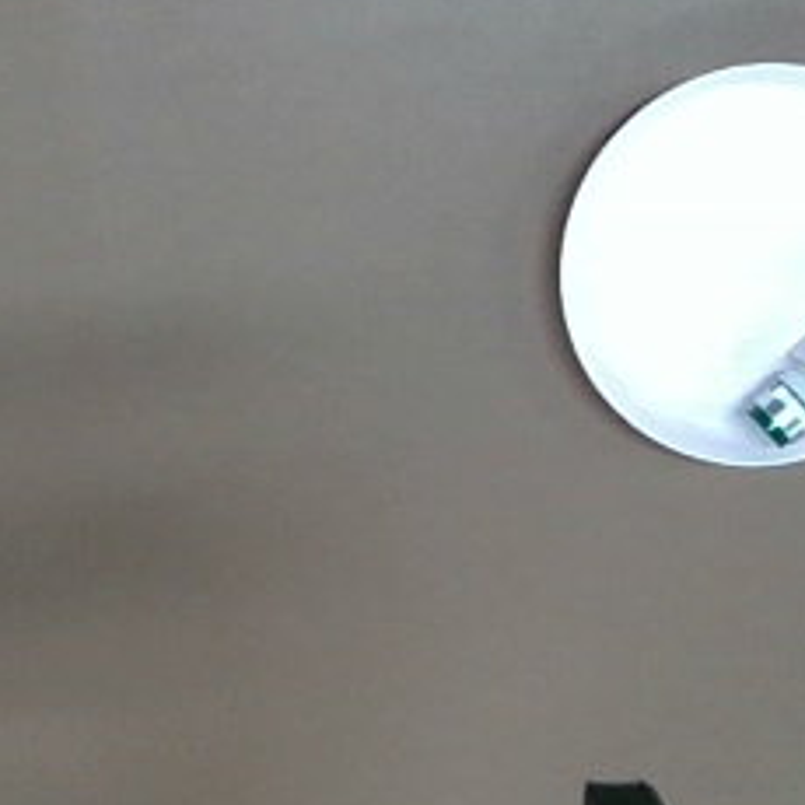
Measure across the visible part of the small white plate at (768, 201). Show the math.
Physical span ≈ 18.4 cm
Edge pixels: (763, 64), (763, 463)
Span in pixels = 463 − 64 = 399 px
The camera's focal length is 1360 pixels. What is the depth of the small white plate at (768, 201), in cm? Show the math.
Distance = focal length × physical span / span in pixels = 1360 × 18.4 / 399 = 62.7 cm
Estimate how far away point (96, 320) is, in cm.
64.2
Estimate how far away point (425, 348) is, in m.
0.641
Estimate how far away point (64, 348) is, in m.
0.644
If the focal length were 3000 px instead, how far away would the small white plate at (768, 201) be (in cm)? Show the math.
Distance = focal length × physical span / span in pixels = 3000 × 18.4 / 399 = 138.3 cm
